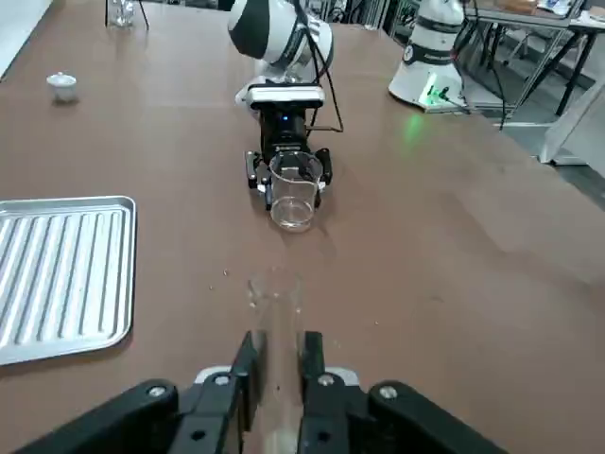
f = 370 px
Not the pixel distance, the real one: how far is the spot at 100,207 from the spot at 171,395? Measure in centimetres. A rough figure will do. 52 cm
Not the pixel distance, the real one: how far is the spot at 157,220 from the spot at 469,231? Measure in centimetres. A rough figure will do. 53 cm
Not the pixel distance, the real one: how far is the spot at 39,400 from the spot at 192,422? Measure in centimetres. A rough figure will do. 38 cm
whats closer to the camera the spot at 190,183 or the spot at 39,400 the spot at 39,400
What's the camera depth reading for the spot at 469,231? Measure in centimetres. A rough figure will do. 65 cm
